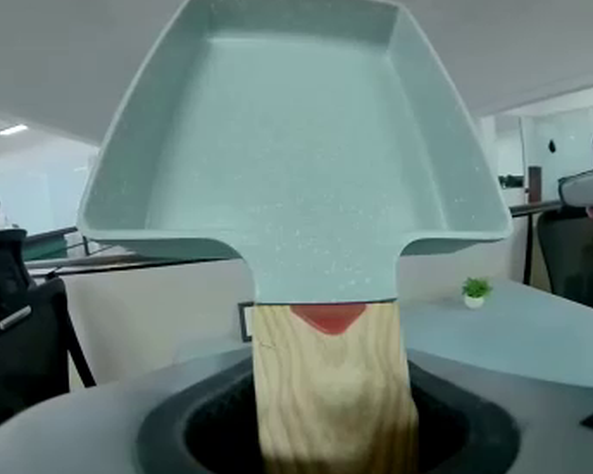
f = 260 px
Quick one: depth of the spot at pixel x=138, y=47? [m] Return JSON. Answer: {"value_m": 2.79}
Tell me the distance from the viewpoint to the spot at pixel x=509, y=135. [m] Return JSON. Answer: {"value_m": 3.80}
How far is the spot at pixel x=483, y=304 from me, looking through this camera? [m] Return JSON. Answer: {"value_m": 0.73}
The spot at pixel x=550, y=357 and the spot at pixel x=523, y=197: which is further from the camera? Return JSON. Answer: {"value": "spot at pixel x=523, y=197"}
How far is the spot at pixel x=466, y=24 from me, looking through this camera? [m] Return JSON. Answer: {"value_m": 2.68}
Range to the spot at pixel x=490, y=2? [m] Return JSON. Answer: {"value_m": 2.14}
